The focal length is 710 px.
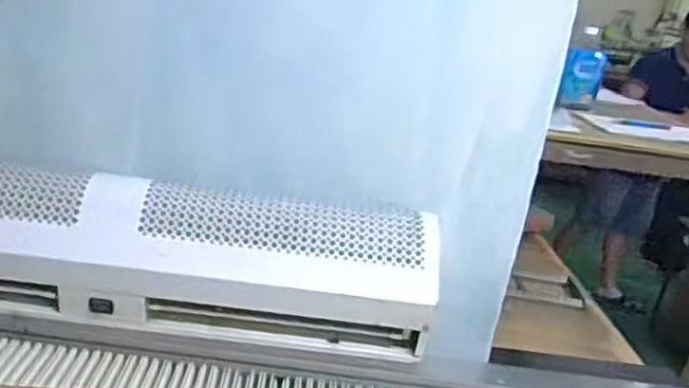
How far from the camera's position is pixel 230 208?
39.10 inches

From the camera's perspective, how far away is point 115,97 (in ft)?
3.494

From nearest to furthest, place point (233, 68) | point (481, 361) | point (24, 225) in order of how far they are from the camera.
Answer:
point (24, 225)
point (233, 68)
point (481, 361)

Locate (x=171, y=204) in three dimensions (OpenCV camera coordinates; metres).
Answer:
(-0.241, 0.014, 0.972)

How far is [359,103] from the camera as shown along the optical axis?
3.481 feet

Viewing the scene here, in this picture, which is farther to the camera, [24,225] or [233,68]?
[233,68]

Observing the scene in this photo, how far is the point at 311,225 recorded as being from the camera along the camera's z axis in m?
1.003

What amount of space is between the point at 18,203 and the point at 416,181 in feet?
1.907

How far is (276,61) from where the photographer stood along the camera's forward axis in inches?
41.60

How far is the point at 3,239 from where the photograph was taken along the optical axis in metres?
0.907

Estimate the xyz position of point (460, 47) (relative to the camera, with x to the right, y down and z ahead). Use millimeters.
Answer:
(160, -202, 1024)

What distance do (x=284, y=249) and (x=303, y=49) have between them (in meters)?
0.297

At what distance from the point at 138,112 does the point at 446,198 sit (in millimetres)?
490

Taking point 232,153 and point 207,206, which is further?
point 232,153

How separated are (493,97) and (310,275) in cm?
37.7

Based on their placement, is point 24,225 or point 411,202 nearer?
point 24,225

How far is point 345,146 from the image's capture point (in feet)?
3.525

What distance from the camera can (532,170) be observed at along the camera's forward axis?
110.5cm

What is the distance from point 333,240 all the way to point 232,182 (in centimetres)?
20.3

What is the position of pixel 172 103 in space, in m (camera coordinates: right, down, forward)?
(-0.262, -0.136, 1.070)

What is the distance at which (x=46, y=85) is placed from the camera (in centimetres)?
106.4

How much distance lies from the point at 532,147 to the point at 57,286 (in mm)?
715

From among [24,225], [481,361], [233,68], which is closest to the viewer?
[24,225]
